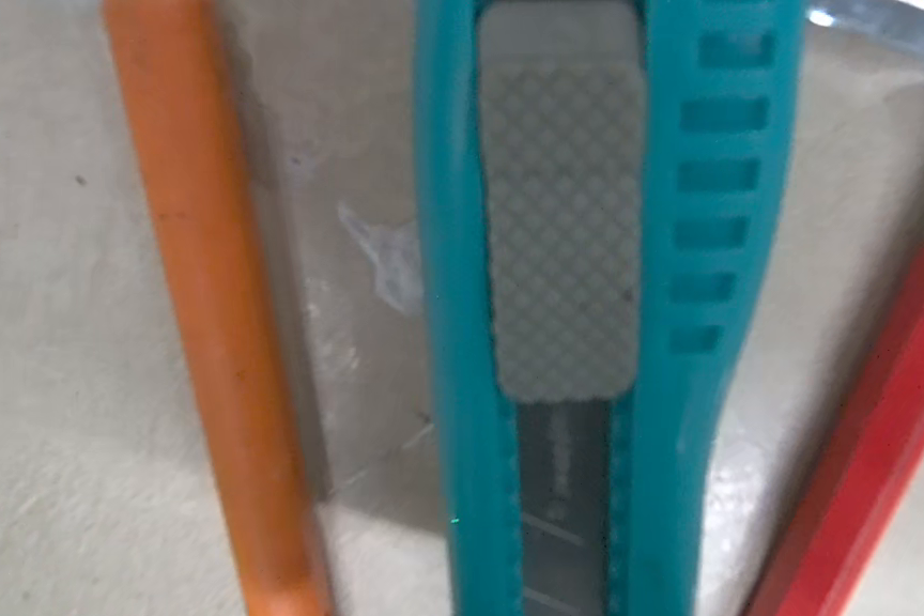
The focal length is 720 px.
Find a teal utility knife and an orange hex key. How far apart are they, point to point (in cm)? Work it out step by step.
Teal utility knife: pixel (583, 221), depth ≈ 6.3 cm
Orange hex key: pixel (163, 34), depth ≈ 7.7 cm
Difference in the image plane ≈ 4.8 cm
Depth difference = 7.7 − 6.3 = 1.4 cm
Distance = √(difference in the image plane² + depth difference²) = √(4.8² + 1.4²) = 5.0 cm
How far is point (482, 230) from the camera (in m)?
0.064
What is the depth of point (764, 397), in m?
0.105
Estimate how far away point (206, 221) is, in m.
0.083
